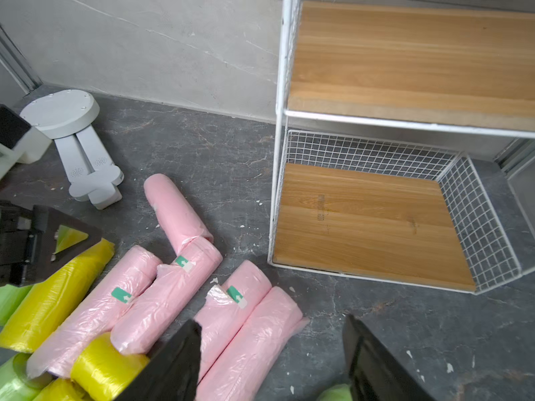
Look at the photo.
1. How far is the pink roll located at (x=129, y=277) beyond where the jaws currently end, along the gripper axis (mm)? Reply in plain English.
The axial distance from the jaws to the pink roll located at (x=129, y=277) is 142 mm.
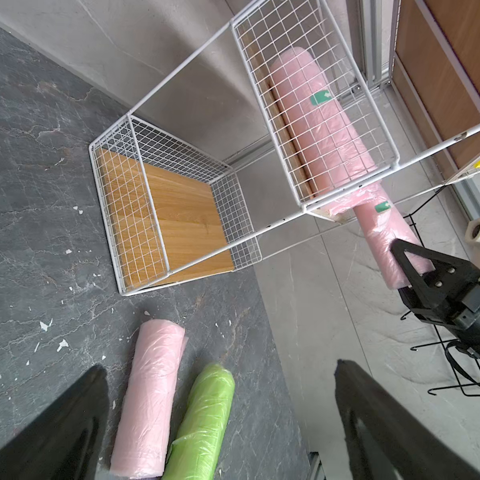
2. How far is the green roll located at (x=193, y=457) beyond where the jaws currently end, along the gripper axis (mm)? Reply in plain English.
The axial distance from the jaws to the green roll located at (x=193, y=457) is 93 mm.
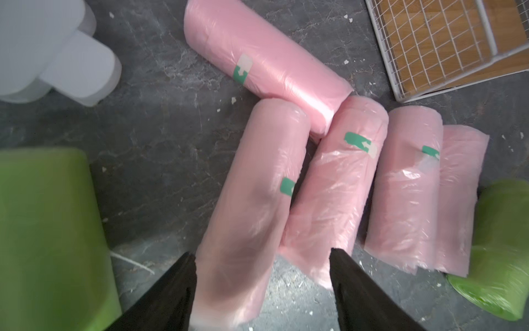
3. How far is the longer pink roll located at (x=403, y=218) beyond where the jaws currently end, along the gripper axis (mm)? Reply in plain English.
The axial distance from the jaws to the longer pink roll located at (x=403, y=218) is 55 mm.
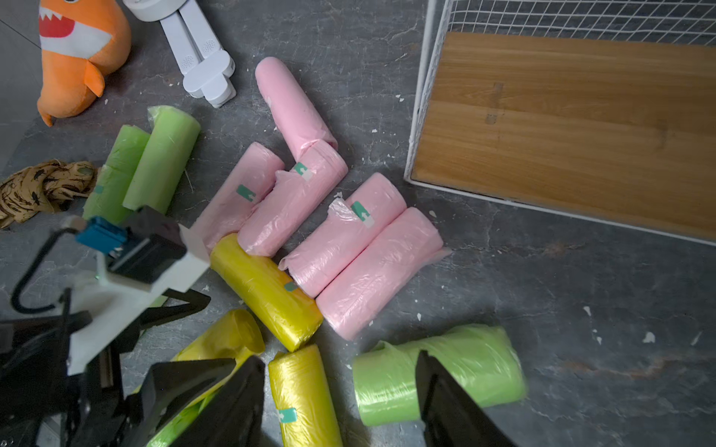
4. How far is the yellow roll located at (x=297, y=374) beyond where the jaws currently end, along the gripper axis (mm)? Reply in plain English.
The axial distance from the jaws to the yellow roll located at (x=297, y=374) is 82 mm.
